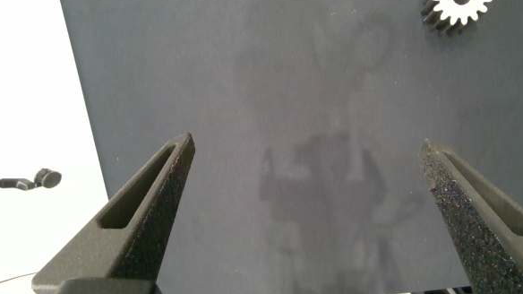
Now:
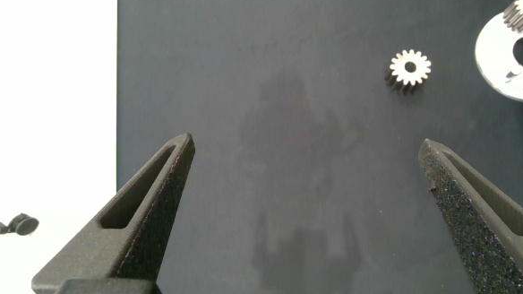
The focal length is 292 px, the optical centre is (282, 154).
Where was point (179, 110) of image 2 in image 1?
[155, 81]
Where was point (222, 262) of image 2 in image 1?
[231, 253]
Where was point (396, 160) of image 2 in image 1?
[432, 128]
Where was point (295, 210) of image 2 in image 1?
[307, 194]
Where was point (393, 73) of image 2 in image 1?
[436, 7]
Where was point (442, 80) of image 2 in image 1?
[508, 10]
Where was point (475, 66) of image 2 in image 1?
out of view
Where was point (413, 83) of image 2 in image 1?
[464, 22]
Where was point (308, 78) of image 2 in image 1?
[315, 21]
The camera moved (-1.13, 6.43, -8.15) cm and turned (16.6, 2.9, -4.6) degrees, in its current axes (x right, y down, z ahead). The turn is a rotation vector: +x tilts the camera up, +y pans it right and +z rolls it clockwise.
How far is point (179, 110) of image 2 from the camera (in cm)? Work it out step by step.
Match in image 1: (155, 81)
Lens distortion: small
Corrected for the turn = (155, 81) rotated by (-16.6, -2.9, 4.6) degrees = (145, 156)
Parallax in y = 156 − 110 = 46 px
Pixels from centre = 156 − 154 = 2 px
Depth = (focal length × move down − pixels from centre × move ahead) ÷ parallax = (292 × 6.43 − 2 × (-8.15)) ÷ 46 = (1877.56 − (-16.3)) ÷ 46 = 1893.86 ÷ 46 = 41.2 cm
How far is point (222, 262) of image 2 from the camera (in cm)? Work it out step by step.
Match in image 1: (231, 253)
Lens distortion: small
Corrected for the turn = (231, 253) rotated by (-16.6, -2.9, 4.6) degrees = (193, 357)
Parallax in y = 357 − 262 = 95 px
Pixels from centre = 357 − 154 = 203 px
Depth = (focal length × move down − pixels from centre × move ahead) ÷ parallax = (292 × 6.43 − 203 × (-8.15)) ÷ 95 = (1877.56 − (-1654.45)) ÷ 95 = 3532.01 ÷ 95 = 37.2 cm
